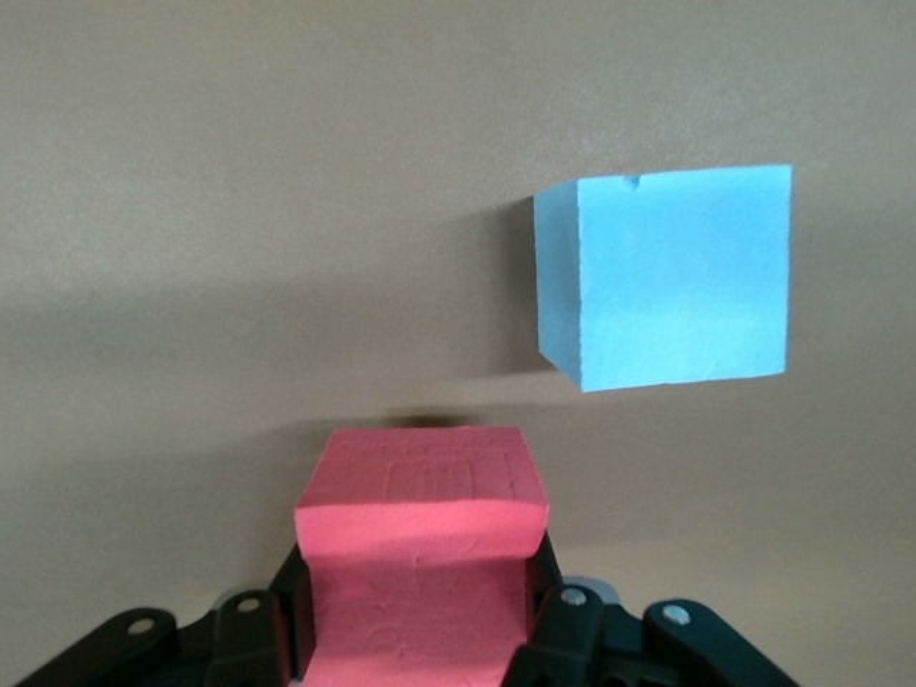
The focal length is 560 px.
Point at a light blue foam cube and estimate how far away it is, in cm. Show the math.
Position in the image: (667, 279)
Opposite edges: (660, 173), (672, 383)
Span in pixels = √((672 - 660)² + (383 - 173)²) = 210 px
Actual span ≈ 5.9 cm
Distance = focal length × actual span / span in pixels = 560 × 5.9 / 210 = 15.7 cm
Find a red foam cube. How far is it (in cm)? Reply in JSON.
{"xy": [420, 550], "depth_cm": 12.9}
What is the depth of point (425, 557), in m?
0.129
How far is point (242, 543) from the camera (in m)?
0.219
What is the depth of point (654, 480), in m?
0.229
